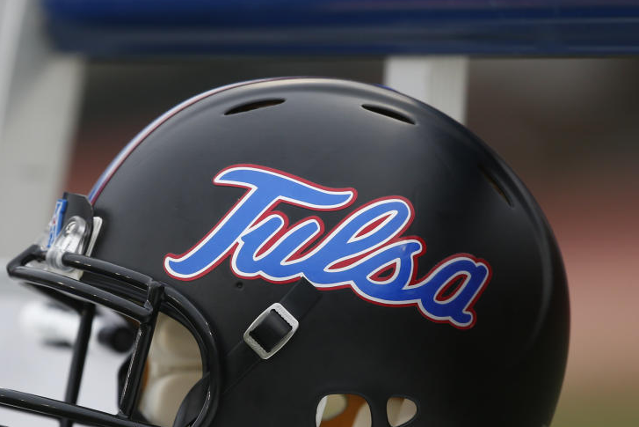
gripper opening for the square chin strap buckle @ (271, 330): 1 inch
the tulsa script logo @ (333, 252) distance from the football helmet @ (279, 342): 2 inches
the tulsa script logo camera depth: 28 inches
